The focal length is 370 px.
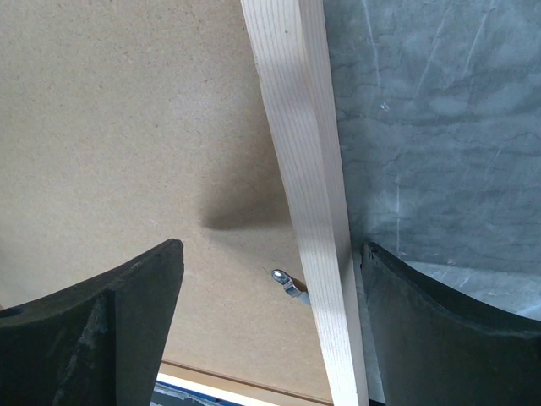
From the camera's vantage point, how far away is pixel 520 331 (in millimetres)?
56

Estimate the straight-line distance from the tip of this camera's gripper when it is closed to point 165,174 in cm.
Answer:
5.6

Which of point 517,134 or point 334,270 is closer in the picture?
point 517,134

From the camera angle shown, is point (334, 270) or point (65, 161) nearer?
point (334, 270)

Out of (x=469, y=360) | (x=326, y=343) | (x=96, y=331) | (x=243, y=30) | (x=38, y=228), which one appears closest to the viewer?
(x=469, y=360)

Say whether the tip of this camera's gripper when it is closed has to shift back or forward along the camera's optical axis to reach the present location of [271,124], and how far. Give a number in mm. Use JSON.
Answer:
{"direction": "back", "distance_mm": 35}

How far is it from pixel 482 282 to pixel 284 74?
0.359 ft

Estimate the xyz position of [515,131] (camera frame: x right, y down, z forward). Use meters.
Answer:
(0.071, -0.021, 0.102)

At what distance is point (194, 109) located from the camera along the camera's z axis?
136 mm

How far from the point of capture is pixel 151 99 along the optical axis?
5.53 inches

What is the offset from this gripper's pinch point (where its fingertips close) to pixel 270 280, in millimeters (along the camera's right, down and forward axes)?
(0, 19, 28)

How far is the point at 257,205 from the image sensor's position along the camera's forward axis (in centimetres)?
15.2

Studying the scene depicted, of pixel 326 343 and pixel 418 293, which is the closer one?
pixel 418 293

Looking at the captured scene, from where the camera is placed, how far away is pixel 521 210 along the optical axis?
116 mm

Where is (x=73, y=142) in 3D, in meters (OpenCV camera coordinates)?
(-0.090, -0.028, 0.171)

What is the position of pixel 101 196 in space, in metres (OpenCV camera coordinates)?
(-0.085, -0.003, 0.186)

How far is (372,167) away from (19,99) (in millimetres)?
157

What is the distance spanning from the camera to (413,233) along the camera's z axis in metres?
0.14

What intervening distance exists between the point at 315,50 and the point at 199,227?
0.10 metres

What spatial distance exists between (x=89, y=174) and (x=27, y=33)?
6.3 centimetres

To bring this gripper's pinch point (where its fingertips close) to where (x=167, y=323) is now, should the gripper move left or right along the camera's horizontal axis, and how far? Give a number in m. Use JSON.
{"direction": "left", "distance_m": 0.037}

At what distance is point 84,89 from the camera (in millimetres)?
150

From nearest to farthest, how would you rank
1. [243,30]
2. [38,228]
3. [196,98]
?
[243,30] < [196,98] < [38,228]

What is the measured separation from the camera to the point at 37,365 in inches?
2.52

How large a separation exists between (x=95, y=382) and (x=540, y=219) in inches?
5.35

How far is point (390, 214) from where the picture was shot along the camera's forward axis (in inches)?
5.33

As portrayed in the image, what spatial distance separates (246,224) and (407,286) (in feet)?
0.27
